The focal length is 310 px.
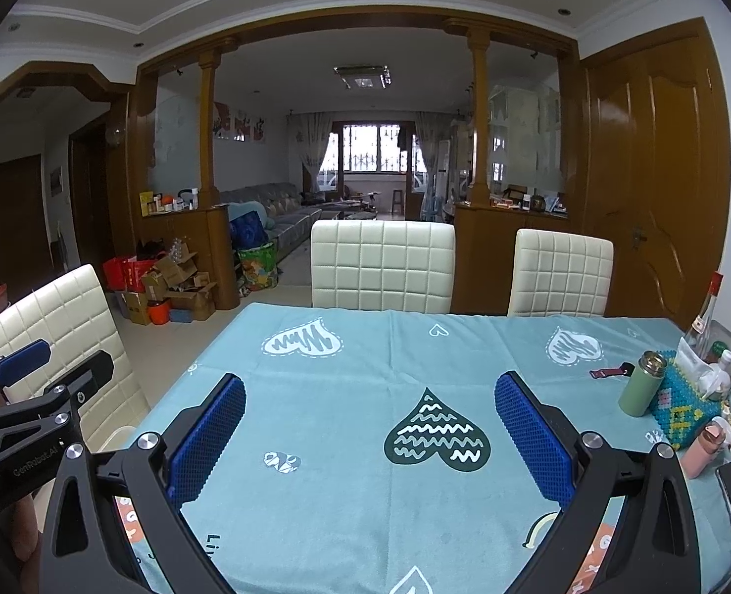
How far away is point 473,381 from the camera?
0.507m

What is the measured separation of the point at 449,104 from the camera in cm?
433.9

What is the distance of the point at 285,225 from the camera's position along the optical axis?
374.9cm

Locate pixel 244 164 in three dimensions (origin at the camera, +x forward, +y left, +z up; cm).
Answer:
(401.9, 182.6, 198.6)

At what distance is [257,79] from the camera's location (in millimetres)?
3202

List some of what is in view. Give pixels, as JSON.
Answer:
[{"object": "glass bottle", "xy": [703, 323]}, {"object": "green flask", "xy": [641, 385]}, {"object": "beaded tissue box", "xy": [688, 412]}, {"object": "pink bottle", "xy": [703, 447]}]

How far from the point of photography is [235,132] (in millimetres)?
3634

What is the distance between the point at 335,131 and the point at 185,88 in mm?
2989

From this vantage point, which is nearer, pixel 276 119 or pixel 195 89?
pixel 195 89

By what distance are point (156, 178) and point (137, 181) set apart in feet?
0.672

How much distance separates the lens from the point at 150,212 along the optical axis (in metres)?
2.203

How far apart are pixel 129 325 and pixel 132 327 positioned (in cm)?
5.1

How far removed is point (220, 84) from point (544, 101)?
3.802 meters

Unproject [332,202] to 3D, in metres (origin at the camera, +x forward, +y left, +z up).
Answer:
(4.942, 0.559, 1.580)

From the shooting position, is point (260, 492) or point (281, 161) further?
point (281, 161)

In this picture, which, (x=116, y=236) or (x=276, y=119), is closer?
(x=116, y=236)

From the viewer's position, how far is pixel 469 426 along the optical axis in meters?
0.410

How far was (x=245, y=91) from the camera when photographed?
353.1 centimetres
